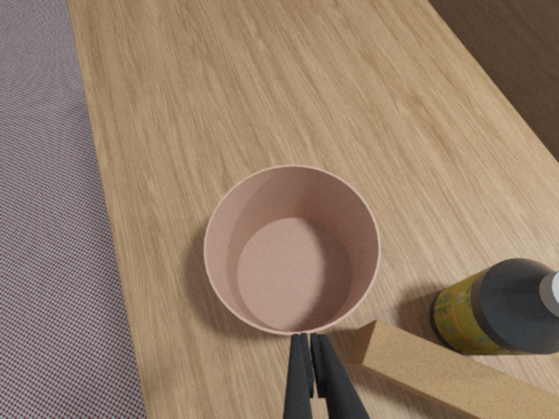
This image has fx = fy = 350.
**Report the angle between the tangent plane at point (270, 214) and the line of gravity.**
6°.

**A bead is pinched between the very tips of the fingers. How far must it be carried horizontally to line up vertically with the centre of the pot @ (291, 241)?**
85 mm.

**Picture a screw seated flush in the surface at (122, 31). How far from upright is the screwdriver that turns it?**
0°.

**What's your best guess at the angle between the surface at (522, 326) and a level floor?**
57°.

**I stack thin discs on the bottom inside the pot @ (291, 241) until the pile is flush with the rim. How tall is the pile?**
110 mm.

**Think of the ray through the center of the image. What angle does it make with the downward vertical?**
23°.

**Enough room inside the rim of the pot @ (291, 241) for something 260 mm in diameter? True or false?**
False.

